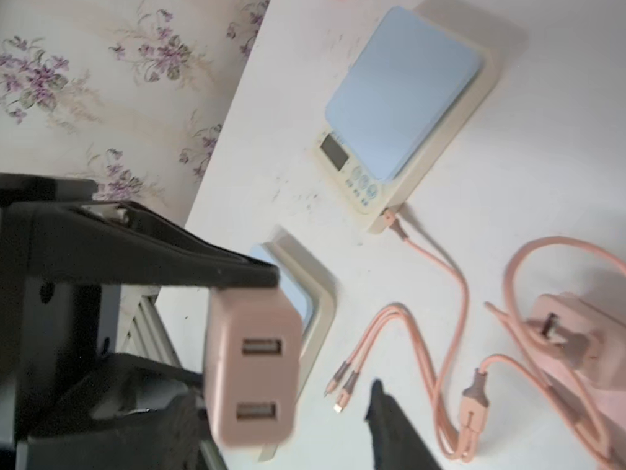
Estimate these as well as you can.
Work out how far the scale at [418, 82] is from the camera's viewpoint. 35.6cm
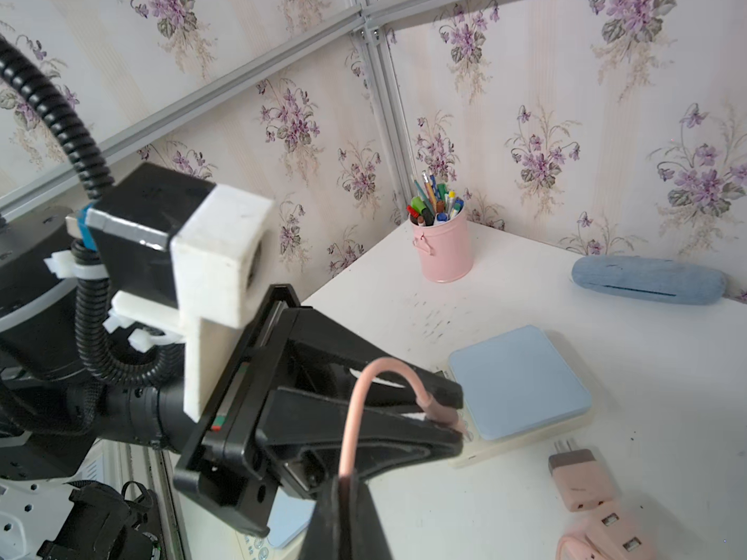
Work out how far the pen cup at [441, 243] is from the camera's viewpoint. 59.2cm
